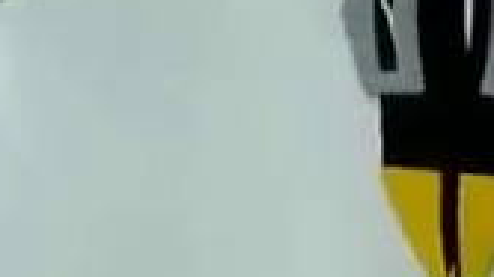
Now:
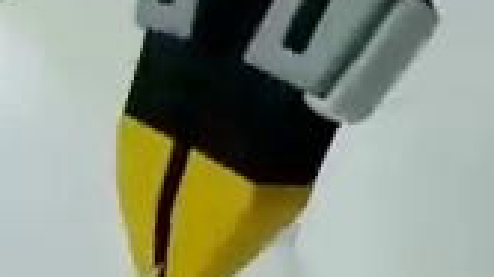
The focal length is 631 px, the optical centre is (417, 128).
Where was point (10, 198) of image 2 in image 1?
[33, 202]
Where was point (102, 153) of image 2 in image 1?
[122, 147]
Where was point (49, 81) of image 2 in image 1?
[57, 82]
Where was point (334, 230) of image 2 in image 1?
[364, 200]
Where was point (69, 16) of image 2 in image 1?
[69, 14]
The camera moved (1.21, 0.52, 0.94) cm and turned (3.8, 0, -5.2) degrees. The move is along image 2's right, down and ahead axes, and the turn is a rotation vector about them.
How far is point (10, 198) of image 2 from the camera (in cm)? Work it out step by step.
Same point in image 1: (33, 202)
Lens distortion: too large to triangulate
Depth by eye ≈ 47.9 cm
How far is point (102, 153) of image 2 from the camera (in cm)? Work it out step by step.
Same point in image 1: (122, 147)
Lens distortion: too large to triangulate
Depth by eye ≈ 48.2 cm
